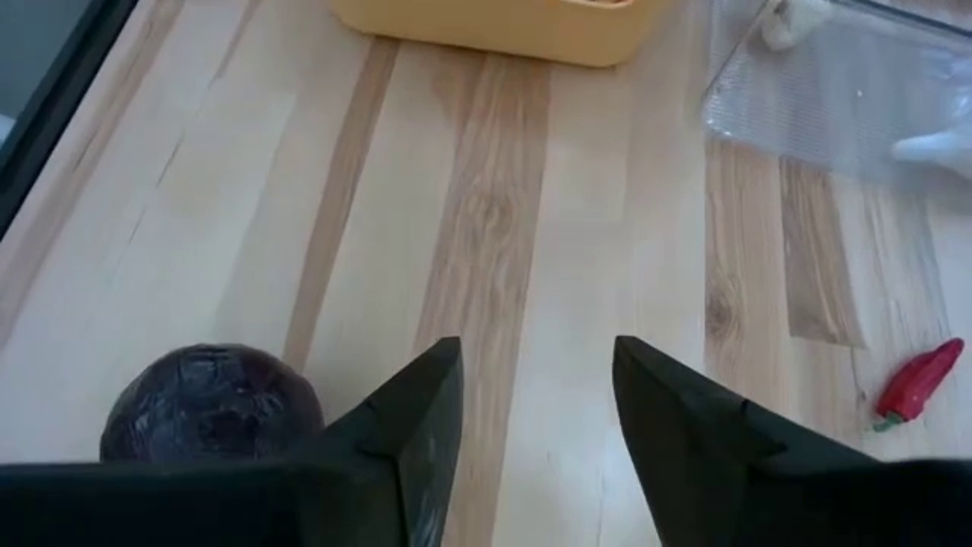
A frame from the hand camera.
How far does the dark purple round at [211, 403] sit to either side of the jaws? (Unit: millimetres) No need to be exact.
It's 97 mm left.

